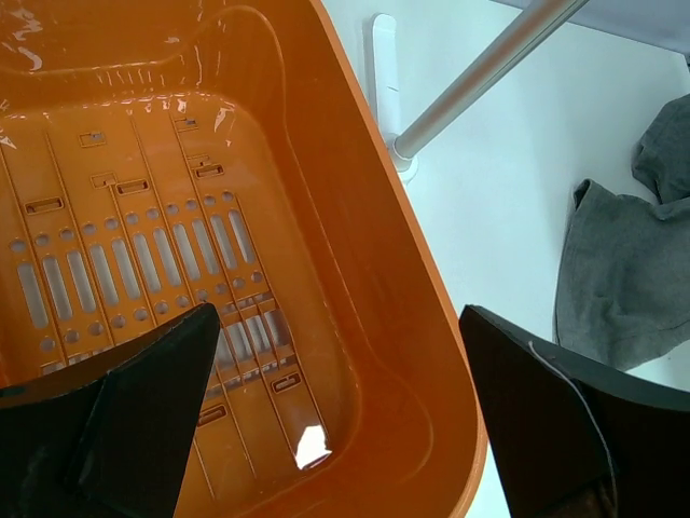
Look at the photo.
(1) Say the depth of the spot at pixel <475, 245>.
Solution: Roughly 47.5 centimetres
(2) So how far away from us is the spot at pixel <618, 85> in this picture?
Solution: Roughly 65.4 centimetres
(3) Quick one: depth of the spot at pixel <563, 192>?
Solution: Roughly 54.8 centimetres
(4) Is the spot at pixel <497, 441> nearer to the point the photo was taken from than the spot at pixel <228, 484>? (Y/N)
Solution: Y
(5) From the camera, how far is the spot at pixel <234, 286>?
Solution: Roughly 35.6 centimetres
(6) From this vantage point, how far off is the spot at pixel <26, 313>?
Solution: Roughly 30.0 centimetres
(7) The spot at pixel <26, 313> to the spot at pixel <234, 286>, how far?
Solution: Roughly 14.8 centimetres
